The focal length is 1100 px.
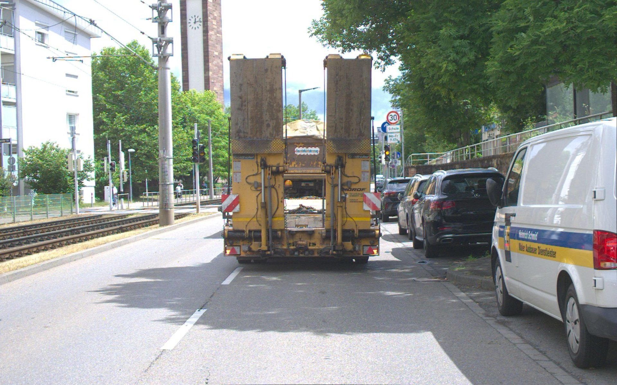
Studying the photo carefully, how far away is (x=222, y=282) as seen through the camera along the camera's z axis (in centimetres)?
1676

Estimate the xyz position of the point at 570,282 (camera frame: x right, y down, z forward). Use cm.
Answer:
(213, 76, 889)

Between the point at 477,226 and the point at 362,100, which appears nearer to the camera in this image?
the point at 362,100

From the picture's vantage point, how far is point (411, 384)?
27.1 ft

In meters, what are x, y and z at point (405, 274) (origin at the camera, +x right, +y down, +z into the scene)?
(1.61, 1.38, 17.85)

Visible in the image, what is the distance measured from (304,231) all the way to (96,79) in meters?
63.4

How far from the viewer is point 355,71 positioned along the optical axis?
17261 millimetres

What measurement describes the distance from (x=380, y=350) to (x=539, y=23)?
15.2 feet

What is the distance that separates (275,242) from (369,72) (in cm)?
305

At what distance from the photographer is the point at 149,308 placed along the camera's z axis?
43.7ft

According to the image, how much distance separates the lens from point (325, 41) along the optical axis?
1997cm

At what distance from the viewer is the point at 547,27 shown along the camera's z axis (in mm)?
12394

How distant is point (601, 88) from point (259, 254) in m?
7.16

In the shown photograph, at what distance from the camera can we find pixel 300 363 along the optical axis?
9.24m

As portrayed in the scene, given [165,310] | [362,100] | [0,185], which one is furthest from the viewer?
[0,185]

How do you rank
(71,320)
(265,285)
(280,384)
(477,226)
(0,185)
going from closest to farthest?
(280,384), (71,320), (265,285), (477,226), (0,185)

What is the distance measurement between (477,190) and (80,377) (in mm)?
12615

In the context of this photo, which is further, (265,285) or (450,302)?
(265,285)

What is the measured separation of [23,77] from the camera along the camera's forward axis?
230ft

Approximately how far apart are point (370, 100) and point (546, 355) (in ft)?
27.4

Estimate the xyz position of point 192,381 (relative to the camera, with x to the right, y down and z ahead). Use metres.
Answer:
(-0.87, 1.46, 8.42)

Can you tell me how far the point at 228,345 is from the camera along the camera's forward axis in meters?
10.3

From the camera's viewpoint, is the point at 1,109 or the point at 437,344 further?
the point at 1,109
